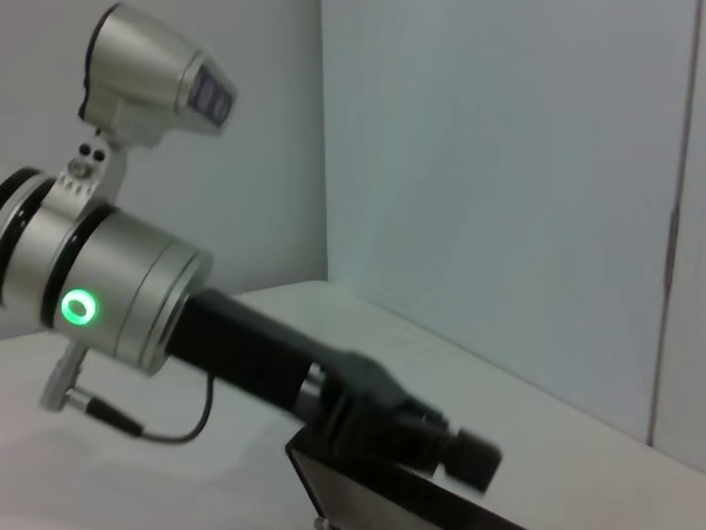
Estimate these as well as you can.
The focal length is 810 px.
distance camera to the surface at x=496, y=248 (millimeters) = 662
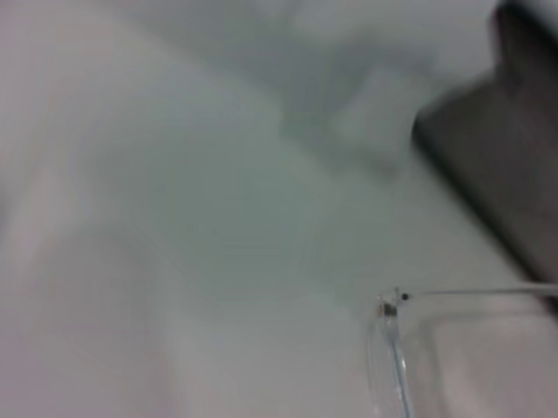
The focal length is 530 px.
distance camera to the surface at x=256, y=349 (millimeters) = 288
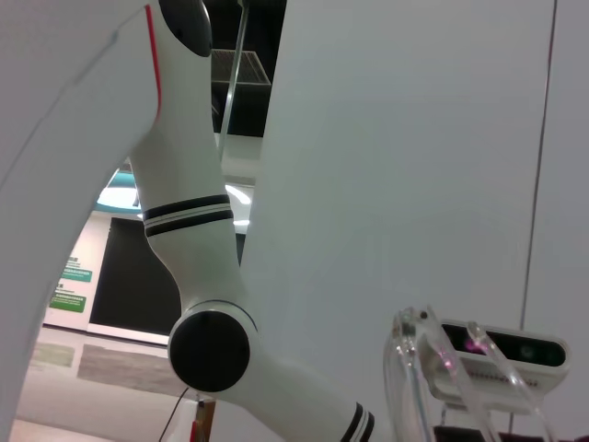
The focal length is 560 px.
distance camera to the surface at x=54, y=134 (millimeters) = 300
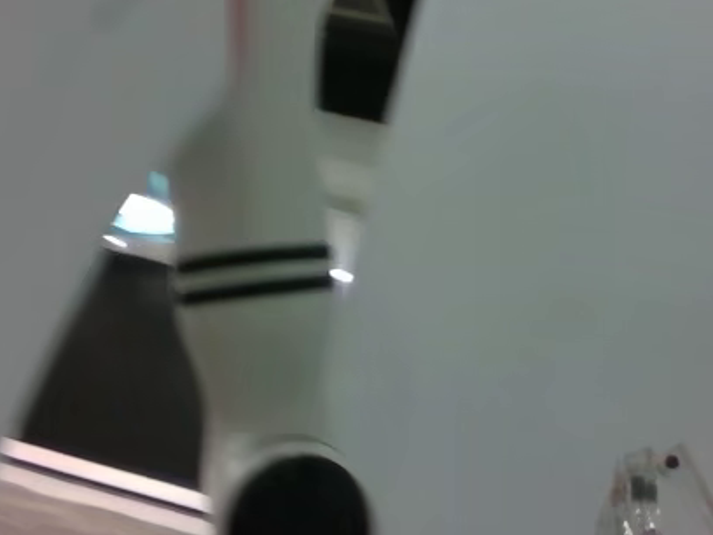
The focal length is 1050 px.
distance camera to the surface at x=224, y=130 (millimeters) = 430
